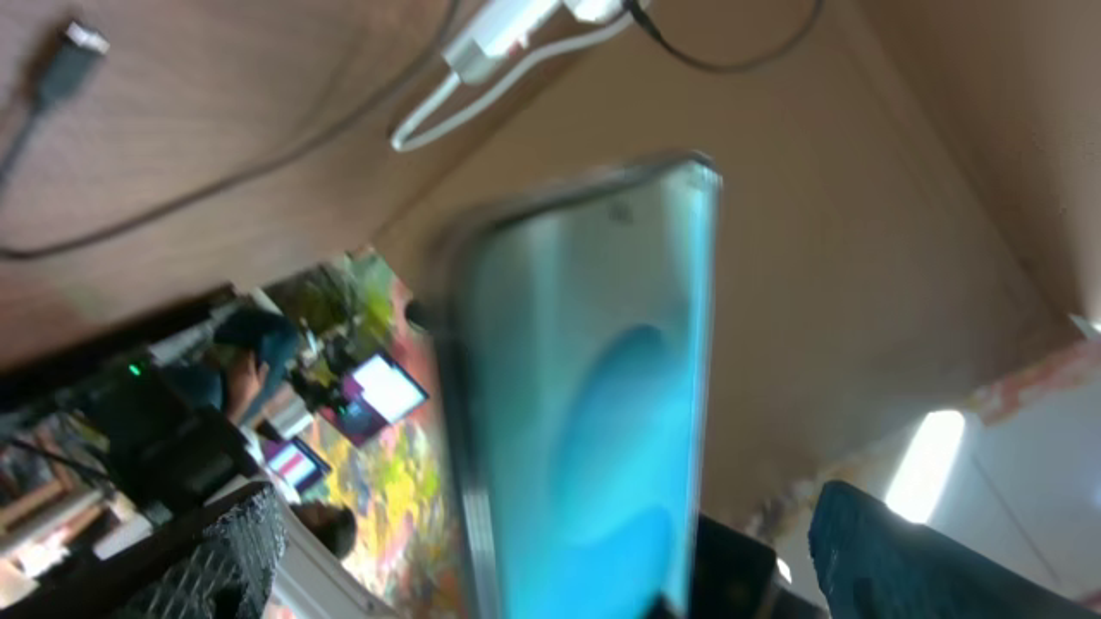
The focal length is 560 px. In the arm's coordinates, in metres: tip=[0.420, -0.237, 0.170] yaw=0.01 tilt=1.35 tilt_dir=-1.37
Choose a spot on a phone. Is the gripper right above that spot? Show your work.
Phone: pixel (572, 298)
Going straight down, the gripper lands at: (541, 503)
Offset right in the image ≈ 0.026 m
Offset up in the image ≈ 0.001 m
Image right, in the arm's axes = (cos(yaw), sin(yaw)) = (cos(0.01), sin(0.01)) = (1.000, 0.010)
Image up, in the arm's axes = (-sin(yaw), cos(yaw)) = (-0.010, 1.000)
Move = offset right × image right + offset up × image up = 0.026 × (1.000, 0.010) + 0.001 × (-0.010, 1.000) = (0.026, 0.001) m
New position = tip + move = (0.420, -0.237) + (0.026, 0.001) = (0.446, -0.236) m
Distance to move = √(0.026² + 0.001²) = 0.026 m
Lined up (within 0.02 m)? 0.026 ≥ 0.02, so no
